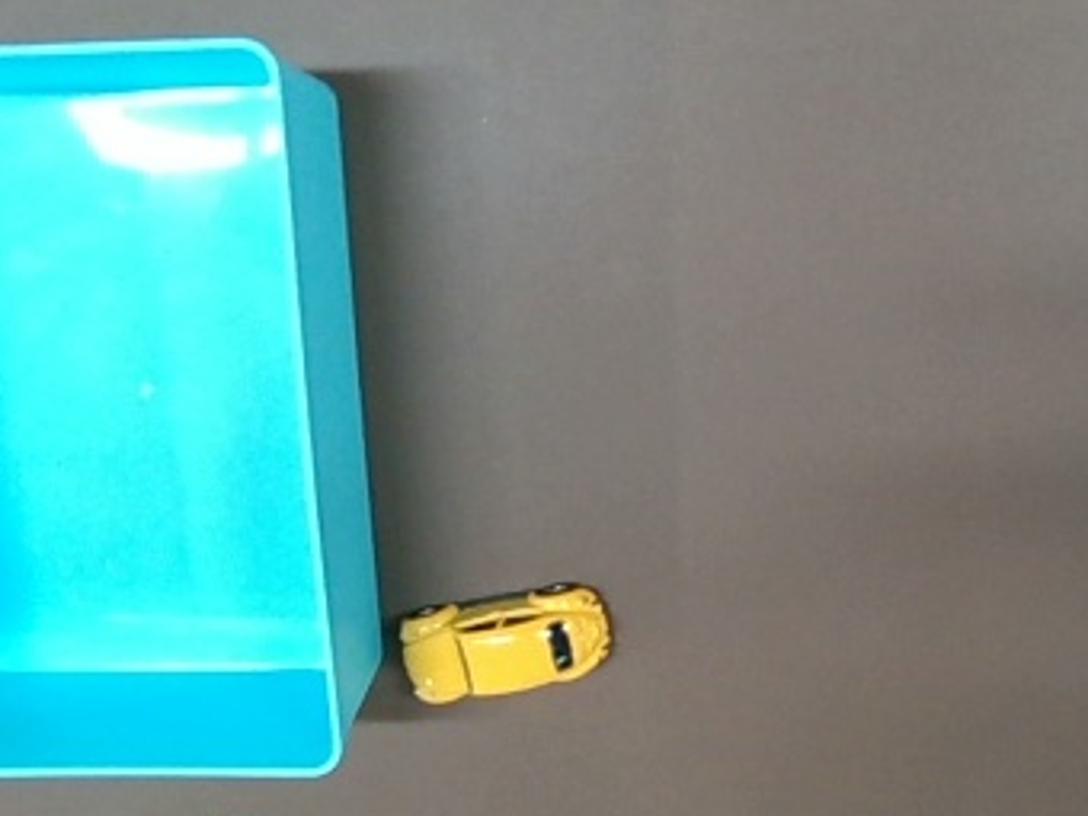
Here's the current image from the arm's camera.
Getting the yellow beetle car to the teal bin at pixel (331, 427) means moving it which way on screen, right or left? left
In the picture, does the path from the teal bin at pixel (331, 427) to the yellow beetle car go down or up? down
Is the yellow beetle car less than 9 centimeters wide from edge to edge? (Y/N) Y
